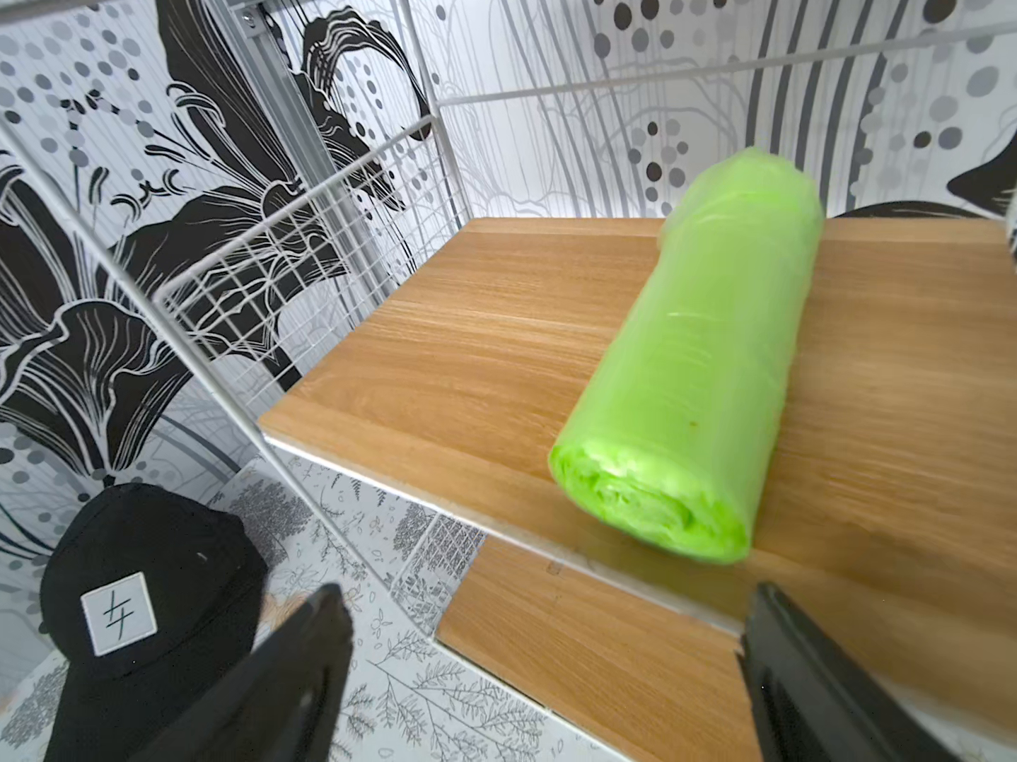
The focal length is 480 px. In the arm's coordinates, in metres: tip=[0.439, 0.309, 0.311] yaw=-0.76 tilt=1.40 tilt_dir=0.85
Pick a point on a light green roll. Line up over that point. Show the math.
Light green roll: pixel (659, 459)
Going straight down, the gripper lands at: (585, 688)
Gap right in the image ≈ 0.028 m
Gap up in the image ≈ 0.025 m
Image right, in the arm's axes = (cos(yaw), sin(yaw)) = (cos(-0.76), sin(-0.76)) = (0.725, -0.689)
Image up, in the arm's axes = (-sin(yaw), cos(yaw)) = (0.689, 0.725)
Move = gap right * image right + gap up * image up = 0.028 * (0.725, -0.689) + 0.025 * (0.689, 0.725) = (0.038, -0.001) m
Target = tip + move = (0.439, 0.309) + (0.038, -0.001) = (0.477, 0.308) m
Length of the move = sqrt(0.038^2 + (-0.001)^2) = 0.038 m
Lined up before the move (within 0.02 m)? 0.038 >= 0.02, so no
